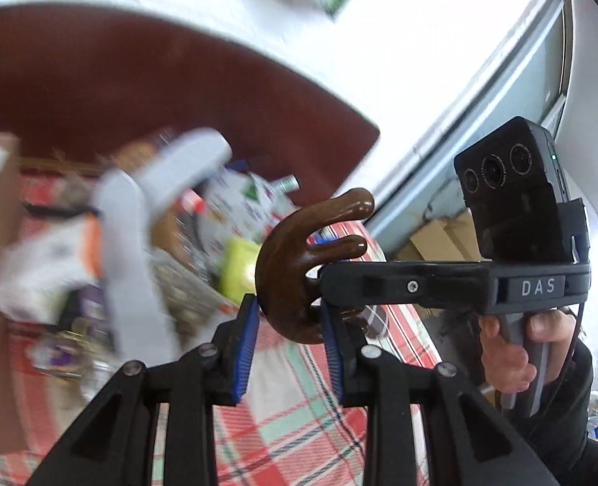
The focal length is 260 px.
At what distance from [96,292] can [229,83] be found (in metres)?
0.28

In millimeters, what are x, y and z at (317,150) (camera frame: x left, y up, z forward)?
(-32, 154, 408)

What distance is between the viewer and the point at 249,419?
0.706 ft

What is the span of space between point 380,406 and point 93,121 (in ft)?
1.26

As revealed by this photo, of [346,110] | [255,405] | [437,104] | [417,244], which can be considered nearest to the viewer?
[255,405]

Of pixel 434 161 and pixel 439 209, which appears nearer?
pixel 434 161

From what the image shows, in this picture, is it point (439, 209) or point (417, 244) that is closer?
point (439, 209)

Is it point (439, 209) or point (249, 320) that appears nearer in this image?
point (249, 320)

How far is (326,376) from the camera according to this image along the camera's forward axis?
12.01 inches

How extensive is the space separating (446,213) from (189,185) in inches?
38.79

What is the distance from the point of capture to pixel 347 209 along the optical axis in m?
0.11

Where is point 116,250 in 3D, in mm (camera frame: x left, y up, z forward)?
(151, -7, 173)

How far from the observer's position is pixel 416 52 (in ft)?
1.10

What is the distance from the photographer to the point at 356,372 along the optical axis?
0.251 ft

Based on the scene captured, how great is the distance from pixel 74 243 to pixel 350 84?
1.429 feet

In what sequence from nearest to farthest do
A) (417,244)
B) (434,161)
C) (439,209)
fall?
(434,161), (439,209), (417,244)

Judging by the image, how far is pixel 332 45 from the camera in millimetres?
296

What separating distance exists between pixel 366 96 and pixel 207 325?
1.432 feet

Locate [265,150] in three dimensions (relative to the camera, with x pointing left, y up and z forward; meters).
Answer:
(0.050, 0.141, 0.371)

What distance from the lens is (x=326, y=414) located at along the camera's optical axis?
0.27m

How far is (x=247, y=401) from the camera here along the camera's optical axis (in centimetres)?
22.9

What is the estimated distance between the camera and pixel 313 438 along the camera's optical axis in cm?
23.3

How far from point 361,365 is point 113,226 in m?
0.22
